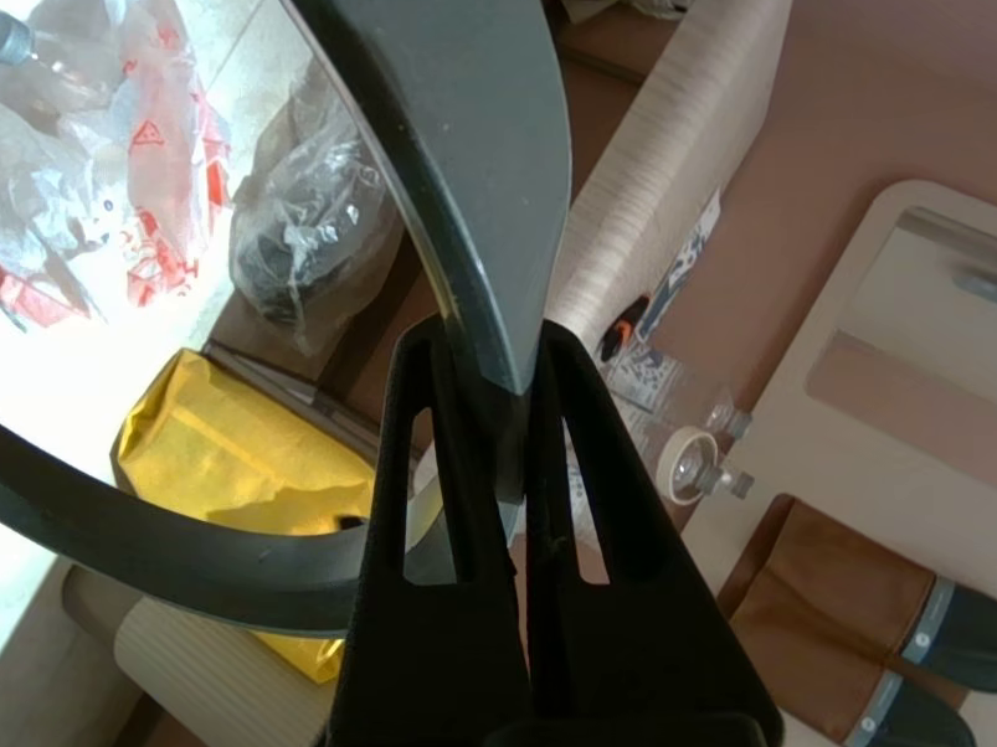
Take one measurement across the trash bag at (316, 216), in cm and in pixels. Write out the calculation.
Actual span ≈ 21.0 cm
Endpoints: (255, 155), (382, 282)
Span in the image = √((382 - 255)² + (282 - 155)²) = 180 px
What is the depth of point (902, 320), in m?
1.01
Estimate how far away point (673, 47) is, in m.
0.78
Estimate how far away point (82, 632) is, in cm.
101.2
